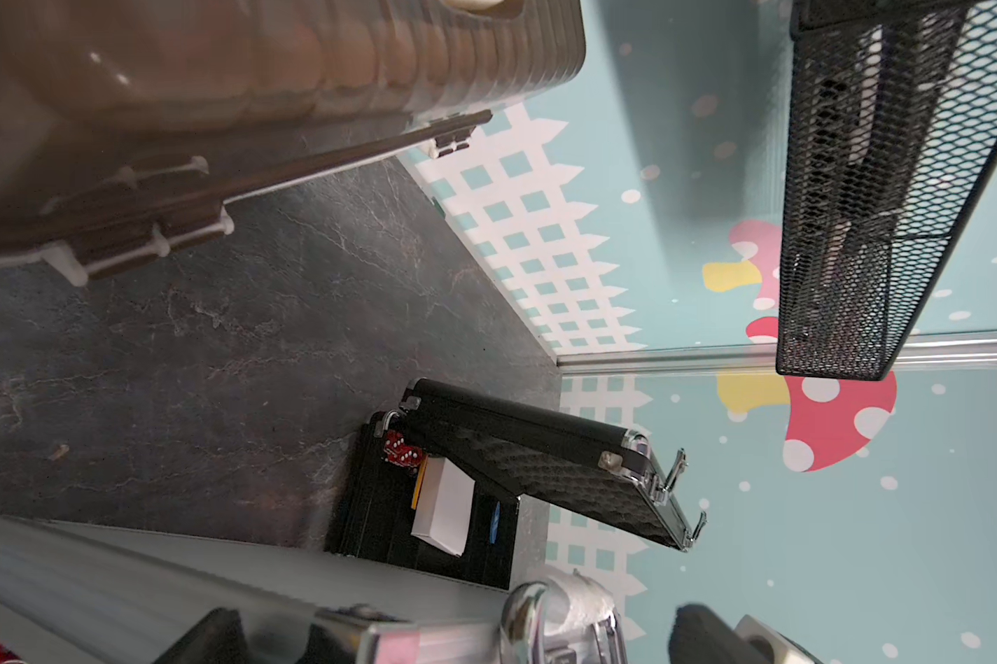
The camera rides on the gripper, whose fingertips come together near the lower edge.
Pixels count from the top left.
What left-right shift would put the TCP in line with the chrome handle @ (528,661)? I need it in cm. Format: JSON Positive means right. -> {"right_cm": 1.8}
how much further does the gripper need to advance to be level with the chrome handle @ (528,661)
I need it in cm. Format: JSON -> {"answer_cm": 1.3}
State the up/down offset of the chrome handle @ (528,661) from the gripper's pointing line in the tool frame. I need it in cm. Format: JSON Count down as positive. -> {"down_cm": 2.7}
